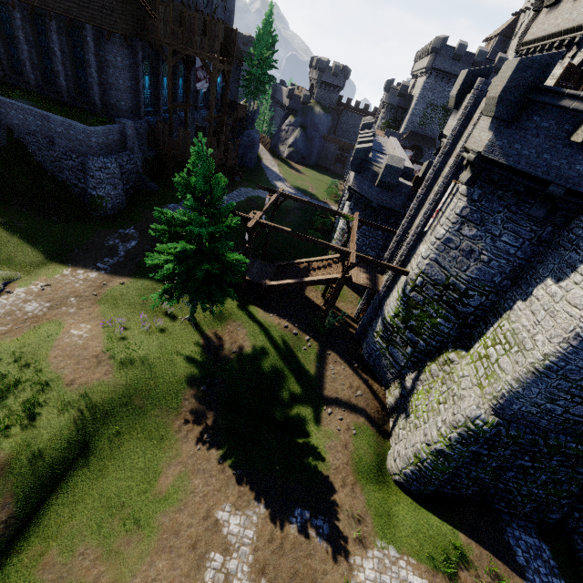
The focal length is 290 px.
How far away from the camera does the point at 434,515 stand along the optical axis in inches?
533

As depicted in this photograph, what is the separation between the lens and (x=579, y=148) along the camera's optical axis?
990 centimetres

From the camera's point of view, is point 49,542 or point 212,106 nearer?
point 49,542

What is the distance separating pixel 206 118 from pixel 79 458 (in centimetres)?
2564

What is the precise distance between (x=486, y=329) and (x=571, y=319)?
4120 mm

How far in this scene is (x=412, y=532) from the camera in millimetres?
12859

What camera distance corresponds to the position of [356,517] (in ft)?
42.1

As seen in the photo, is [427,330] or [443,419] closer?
[443,419]

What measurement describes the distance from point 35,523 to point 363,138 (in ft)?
113

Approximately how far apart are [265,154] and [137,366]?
5037 centimetres

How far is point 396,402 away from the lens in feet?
57.9

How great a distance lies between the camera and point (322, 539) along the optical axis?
12.0m

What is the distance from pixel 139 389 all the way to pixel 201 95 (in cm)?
3630

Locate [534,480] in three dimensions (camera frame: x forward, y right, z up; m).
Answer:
(12.94, 10.77, -8.39)

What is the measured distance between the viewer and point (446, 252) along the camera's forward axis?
1459 cm

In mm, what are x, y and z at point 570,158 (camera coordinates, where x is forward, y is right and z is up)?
(10117, 9690, 4600)

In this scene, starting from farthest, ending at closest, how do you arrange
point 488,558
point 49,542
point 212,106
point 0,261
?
point 212,106, point 0,261, point 488,558, point 49,542

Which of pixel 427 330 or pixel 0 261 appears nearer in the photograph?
pixel 427 330

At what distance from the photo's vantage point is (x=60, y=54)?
23.1 metres

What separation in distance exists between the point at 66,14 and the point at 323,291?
28439 millimetres

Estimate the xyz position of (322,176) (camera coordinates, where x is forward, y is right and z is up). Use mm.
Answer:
(56719, 6115, 22422)

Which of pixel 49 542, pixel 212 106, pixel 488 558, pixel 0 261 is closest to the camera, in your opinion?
pixel 49 542

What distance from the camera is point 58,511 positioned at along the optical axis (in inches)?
435
